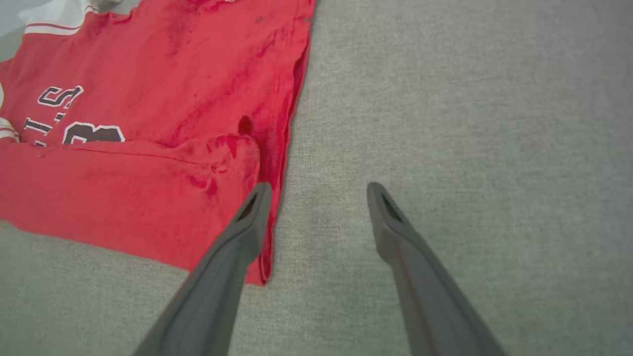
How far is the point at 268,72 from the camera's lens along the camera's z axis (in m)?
0.179

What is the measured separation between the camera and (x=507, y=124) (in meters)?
0.138

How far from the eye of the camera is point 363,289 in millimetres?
131

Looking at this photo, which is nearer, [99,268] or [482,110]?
[482,110]

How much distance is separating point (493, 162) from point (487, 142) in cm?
1.3

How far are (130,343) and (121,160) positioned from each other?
12.7cm

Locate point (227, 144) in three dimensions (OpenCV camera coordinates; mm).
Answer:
(-57, -20, 157)

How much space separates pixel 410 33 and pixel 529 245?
15.3 cm

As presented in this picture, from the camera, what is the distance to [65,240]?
18.4cm

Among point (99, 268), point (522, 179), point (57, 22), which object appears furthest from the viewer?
point (57, 22)

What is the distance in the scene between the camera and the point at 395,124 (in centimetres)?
15.1

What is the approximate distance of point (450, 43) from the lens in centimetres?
16.1

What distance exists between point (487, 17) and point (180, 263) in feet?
0.876

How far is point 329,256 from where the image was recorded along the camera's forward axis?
5.45 inches

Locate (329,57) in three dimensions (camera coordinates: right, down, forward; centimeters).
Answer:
(1.1, -8.7, 17.6)

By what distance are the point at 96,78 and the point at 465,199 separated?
0.340 metres

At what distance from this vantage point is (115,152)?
0.178m

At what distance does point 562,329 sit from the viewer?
4.24 inches

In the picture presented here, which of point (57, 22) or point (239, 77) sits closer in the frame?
point (239, 77)

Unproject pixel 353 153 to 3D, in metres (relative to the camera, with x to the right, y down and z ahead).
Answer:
(0.024, -0.013, 0.151)

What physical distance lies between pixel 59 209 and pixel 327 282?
0.217 metres

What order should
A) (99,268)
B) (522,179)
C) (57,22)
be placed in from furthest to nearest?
1. (57,22)
2. (99,268)
3. (522,179)

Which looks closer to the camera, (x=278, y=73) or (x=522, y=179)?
(x=522, y=179)
